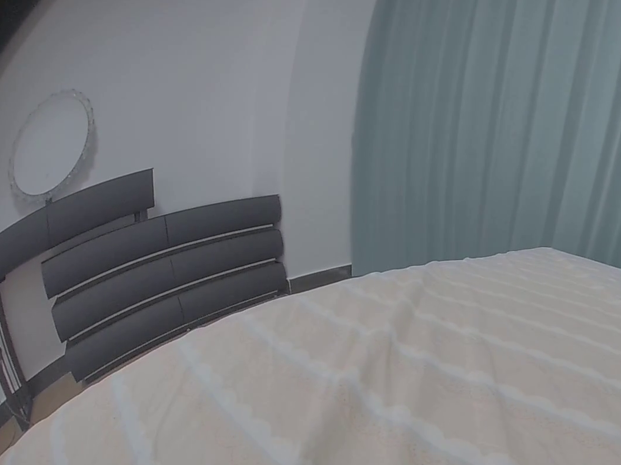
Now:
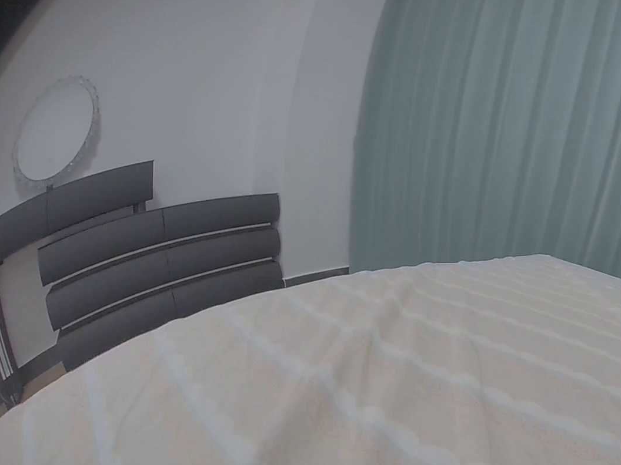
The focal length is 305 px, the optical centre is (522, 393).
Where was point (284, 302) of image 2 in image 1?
[301, 308]
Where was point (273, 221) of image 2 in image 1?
[275, 222]
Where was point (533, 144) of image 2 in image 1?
[531, 137]
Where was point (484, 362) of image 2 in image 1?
[496, 360]
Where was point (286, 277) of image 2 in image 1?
[290, 277]
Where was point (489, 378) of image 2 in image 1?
[502, 376]
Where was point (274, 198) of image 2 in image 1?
[275, 199]
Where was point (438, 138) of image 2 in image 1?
[436, 134]
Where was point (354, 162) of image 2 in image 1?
[353, 160]
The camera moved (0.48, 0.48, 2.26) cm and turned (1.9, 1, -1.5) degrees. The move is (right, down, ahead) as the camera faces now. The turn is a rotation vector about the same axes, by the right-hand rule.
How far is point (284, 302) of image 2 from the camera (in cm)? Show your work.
Match in image 1: (301, 308)
Lens distortion: too large to triangulate
Depth by eye ≈ 29.1 cm
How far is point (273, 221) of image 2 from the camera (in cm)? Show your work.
Match in image 1: (275, 222)
Lens distortion: too large to triangulate
Depth by eye ≈ 111.6 cm
